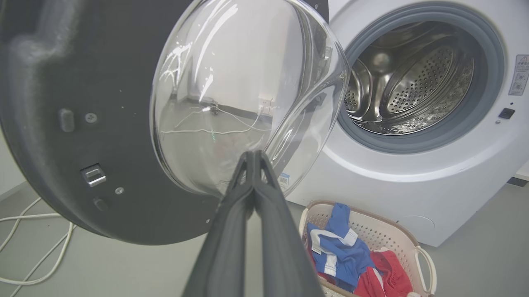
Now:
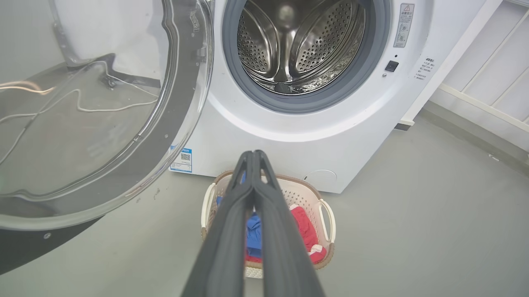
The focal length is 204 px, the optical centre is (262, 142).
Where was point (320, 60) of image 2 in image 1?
[415, 102]
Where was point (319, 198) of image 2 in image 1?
[415, 244]
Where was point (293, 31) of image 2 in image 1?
[387, 75]
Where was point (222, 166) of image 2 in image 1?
[309, 195]
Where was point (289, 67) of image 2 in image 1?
[379, 107]
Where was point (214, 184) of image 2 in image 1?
[306, 211]
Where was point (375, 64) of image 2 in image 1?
[487, 111]
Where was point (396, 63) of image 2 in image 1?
[511, 111]
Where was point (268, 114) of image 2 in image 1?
[364, 151]
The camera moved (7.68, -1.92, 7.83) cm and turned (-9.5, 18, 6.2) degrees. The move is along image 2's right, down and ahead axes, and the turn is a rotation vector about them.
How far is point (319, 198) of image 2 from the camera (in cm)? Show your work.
In image 1: (415, 244)
Lens distortion: too large to triangulate
Estimated depth ≈ 54.7 cm
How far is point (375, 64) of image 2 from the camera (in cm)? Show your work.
In image 1: (487, 111)
Lens distortion: too large to triangulate
Estimated depth ≈ 44.9 cm
